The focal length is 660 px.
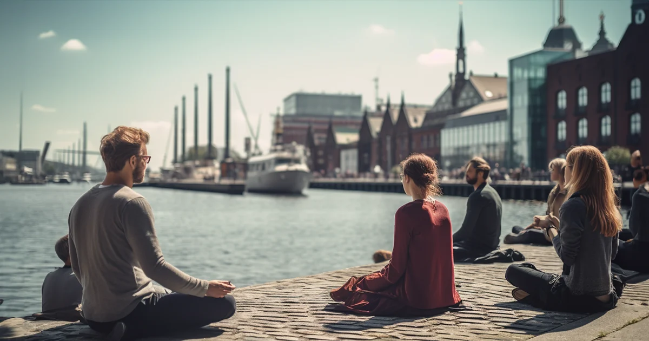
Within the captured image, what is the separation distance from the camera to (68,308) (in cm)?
583

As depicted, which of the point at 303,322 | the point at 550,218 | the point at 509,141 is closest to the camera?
the point at 303,322

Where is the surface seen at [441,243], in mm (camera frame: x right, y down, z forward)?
(989, 614, 5590)

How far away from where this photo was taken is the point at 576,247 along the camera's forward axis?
5.46m

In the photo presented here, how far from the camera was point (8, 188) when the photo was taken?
63125 millimetres

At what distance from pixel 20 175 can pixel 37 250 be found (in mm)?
13253

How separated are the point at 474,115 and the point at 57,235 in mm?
58818

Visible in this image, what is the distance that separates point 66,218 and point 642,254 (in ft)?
119

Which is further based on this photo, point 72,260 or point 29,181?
point 29,181

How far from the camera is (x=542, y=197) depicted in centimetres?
4725

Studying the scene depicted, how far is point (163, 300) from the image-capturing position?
4.77 meters

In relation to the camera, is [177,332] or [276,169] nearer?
[177,332]

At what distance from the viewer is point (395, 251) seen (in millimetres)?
5570

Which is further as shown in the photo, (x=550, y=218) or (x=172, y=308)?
(x=550, y=218)

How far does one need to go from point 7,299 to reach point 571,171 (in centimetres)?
1124

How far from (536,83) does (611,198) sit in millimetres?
61728

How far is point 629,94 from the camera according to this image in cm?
5209

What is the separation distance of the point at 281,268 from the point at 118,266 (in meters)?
13.4

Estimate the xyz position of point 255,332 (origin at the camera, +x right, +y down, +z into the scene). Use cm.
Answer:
(-54, 127, 517)

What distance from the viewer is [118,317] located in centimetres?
457

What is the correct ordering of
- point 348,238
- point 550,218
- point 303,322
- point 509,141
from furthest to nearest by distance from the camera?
1. point 509,141
2. point 348,238
3. point 550,218
4. point 303,322

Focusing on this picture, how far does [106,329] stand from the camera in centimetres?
462

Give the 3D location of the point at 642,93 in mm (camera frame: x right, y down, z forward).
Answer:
(24213, -5832, 50438)
